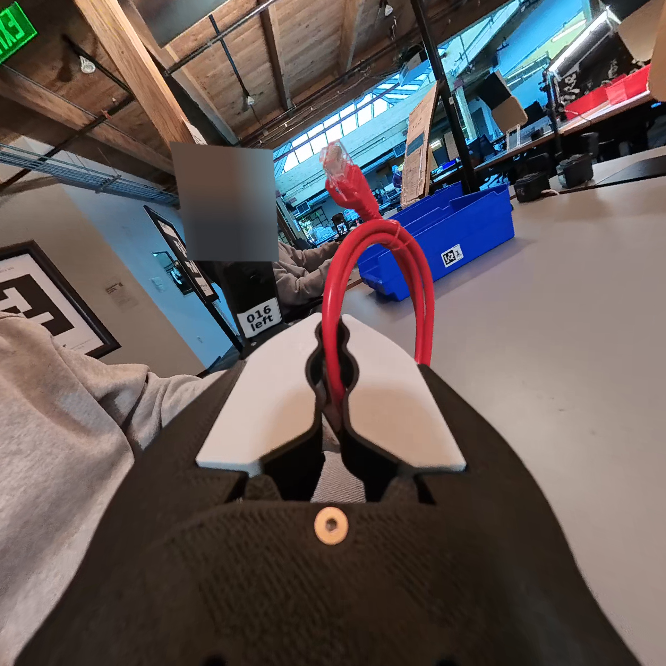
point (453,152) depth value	359 cm
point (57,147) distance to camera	306 cm
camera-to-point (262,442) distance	7 cm
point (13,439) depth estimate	24 cm
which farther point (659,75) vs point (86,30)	Point (86,30)
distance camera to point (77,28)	248 cm
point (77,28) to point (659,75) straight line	418 cm
